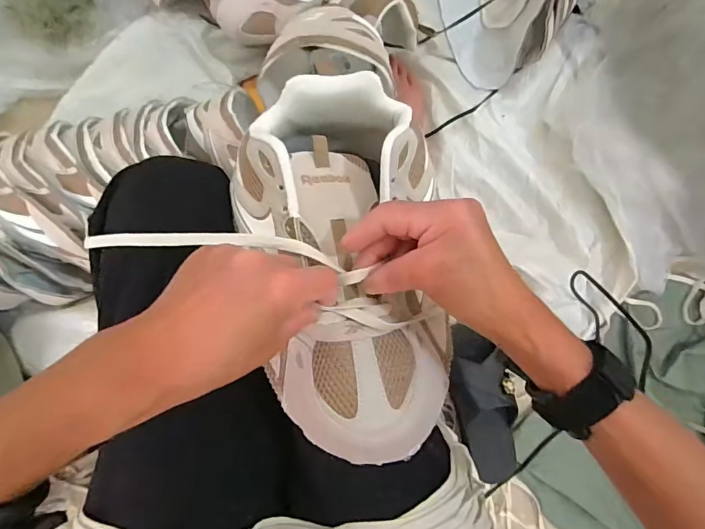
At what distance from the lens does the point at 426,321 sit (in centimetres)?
32.6

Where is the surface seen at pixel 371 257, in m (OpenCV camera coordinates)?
(0.012, -0.004, 0.287)

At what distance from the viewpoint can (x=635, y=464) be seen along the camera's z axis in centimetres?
23.8

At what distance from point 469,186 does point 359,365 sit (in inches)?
17.87

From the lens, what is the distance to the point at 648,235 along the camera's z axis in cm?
65.9

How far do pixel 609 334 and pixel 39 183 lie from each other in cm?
78.3

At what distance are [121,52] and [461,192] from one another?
1.841 ft

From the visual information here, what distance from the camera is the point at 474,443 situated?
0.626 metres

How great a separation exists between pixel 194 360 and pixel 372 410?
0.126m

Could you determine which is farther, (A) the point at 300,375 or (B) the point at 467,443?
(B) the point at 467,443

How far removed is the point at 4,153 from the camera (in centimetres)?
50.6

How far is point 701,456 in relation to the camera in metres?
0.240

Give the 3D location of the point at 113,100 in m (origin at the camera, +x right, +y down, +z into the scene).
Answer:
(-0.372, -0.255, 0.684)

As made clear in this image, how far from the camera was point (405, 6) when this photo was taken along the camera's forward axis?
57.3 centimetres

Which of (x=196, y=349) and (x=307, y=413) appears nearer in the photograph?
(x=196, y=349)

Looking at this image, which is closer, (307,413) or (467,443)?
(307,413)

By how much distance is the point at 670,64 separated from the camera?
598mm

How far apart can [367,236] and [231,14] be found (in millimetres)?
496

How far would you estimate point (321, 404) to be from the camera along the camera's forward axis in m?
0.288

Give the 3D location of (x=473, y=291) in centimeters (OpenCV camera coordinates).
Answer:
(6.7, 1.5, 24.6)

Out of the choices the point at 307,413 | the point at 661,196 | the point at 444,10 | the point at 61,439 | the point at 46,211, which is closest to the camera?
the point at 61,439

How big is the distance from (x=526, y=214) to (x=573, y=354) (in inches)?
17.89

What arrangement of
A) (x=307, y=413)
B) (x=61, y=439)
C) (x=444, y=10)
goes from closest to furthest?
(x=61, y=439)
(x=307, y=413)
(x=444, y=10)
